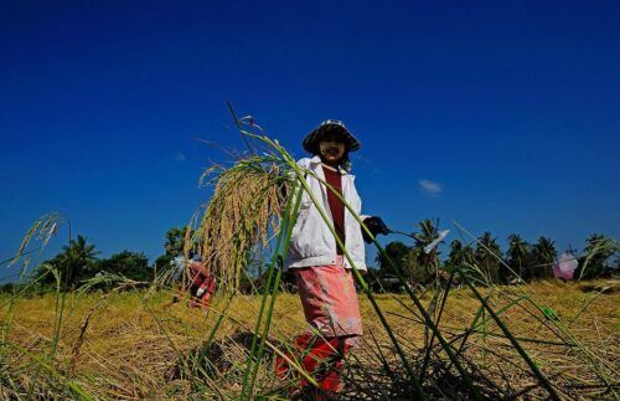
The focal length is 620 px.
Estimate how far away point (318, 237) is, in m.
3.506
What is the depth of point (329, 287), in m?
3.418
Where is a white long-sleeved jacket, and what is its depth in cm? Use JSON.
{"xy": [316, 227], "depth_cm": 354.9}
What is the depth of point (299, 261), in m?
3.547
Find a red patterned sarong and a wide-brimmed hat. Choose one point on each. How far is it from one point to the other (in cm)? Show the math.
Red patterned sarong: pixel (330, 299), depth ≈ 337.3 cm
Wide-brimmed hat: pixel (330, 129), depth ≈ 393.1 cm
Gap across the image ≈ 98.5 cm
Depth gap = 393.1 − 337.3 = 55.8 cm
Distance = √(gap across the image² + depth gap²) = √(98.5² + 55.8²) = 113.2 cm
